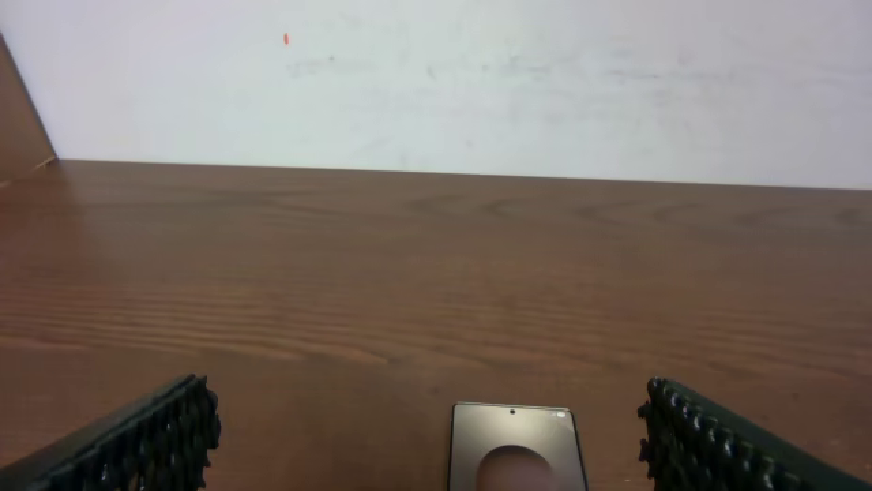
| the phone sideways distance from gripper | right 4.6 centimeters |
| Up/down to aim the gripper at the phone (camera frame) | down |
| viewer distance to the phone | 26.0 centimeters |
